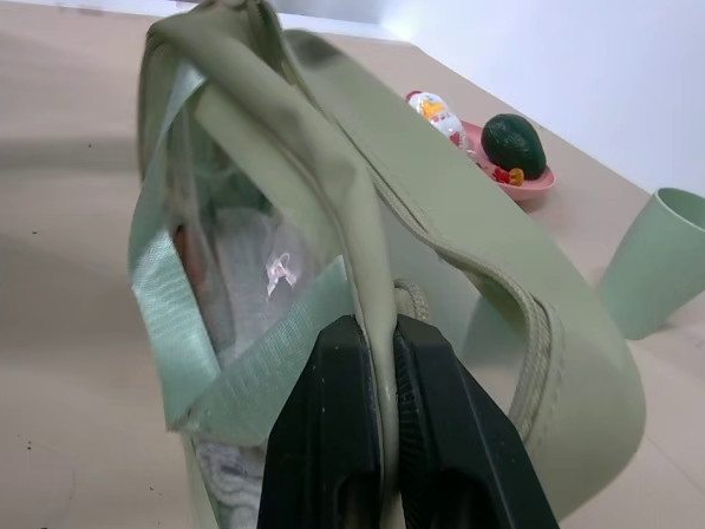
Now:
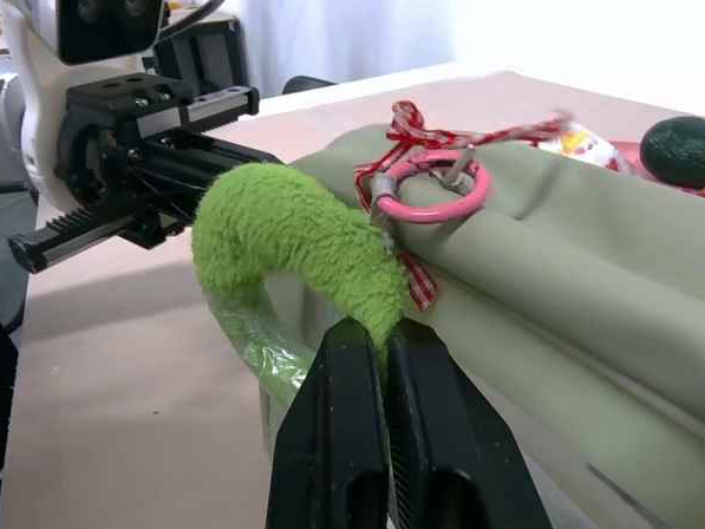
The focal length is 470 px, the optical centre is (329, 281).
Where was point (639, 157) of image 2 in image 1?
[480, 138]
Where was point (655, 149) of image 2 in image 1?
[490, 134]
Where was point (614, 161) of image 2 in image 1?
[458, 134]
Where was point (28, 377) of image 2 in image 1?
out of view
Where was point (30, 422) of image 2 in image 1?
out of view
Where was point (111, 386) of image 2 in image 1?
out of view
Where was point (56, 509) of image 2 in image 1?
out of view
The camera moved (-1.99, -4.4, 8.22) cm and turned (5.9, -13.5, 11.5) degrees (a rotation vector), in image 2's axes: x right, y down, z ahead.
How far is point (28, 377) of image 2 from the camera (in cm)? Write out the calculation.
Match in image 1: out of view, so can't triangulate
Depth by eye: about 28.8 cm
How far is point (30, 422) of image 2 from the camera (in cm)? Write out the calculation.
Match in image 1: out of view, so can't triangulate
Depth by eye: about 25.9 cm
